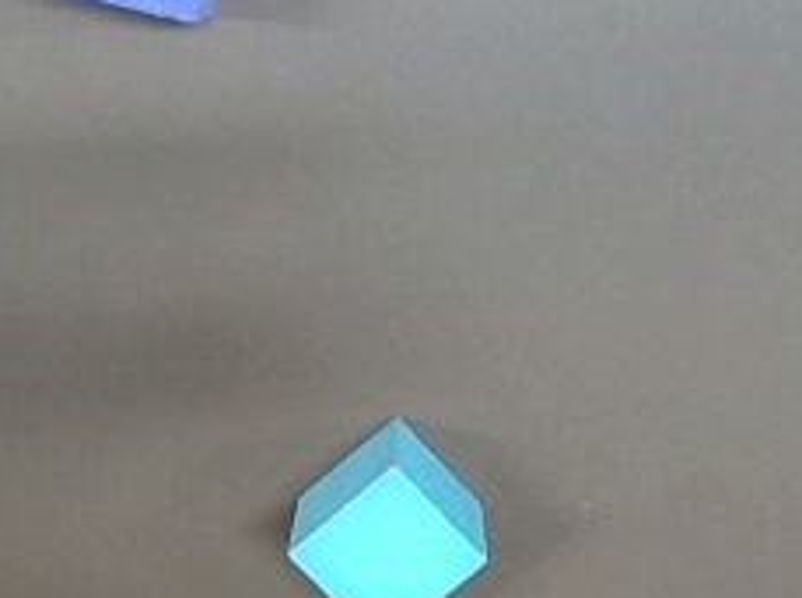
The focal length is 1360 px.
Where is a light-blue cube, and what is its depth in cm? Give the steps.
Location: (383, 540)
Opposite edges: (325, 592), (452, 477)
Apparent size = √((452 − 325)² + (592 − 477)²) = 171 px
True size ≈ 7.4 cm
Distance from the camera = focal length × true size ÷ apparent size = 1360 × 7.4 ÷ 171 = 58.9 cm
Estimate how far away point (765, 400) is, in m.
0.613
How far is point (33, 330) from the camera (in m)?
0.611
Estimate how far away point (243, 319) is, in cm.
60.9
